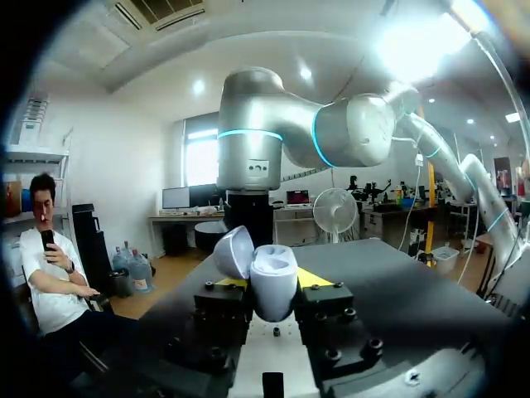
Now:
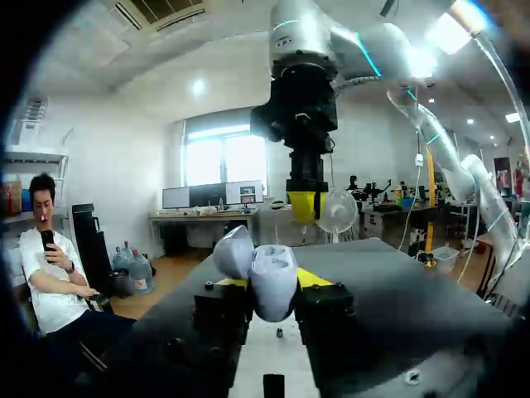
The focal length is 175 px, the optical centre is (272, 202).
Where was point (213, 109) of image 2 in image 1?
[213, 109]
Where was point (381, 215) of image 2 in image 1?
[381, 216]
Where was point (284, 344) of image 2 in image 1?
[284, 344]
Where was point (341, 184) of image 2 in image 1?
[341, 184]
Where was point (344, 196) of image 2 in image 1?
[343, 196]
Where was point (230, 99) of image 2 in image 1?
hidden
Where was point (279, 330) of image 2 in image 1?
[276, 329]
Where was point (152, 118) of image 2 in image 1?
[152, 118]
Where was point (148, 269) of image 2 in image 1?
[148, 269]
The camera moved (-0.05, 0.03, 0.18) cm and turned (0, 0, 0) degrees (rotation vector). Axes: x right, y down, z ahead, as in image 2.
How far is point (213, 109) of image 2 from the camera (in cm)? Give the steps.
Match in image 1: (213, 109)
Lens distortion: too large to triangulate
Depth ≈ 268.8 cm
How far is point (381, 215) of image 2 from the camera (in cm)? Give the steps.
Match in image 1: (381, 216)
Lens distortion: too large to triangulate
Depth ≈ 130.3 cm
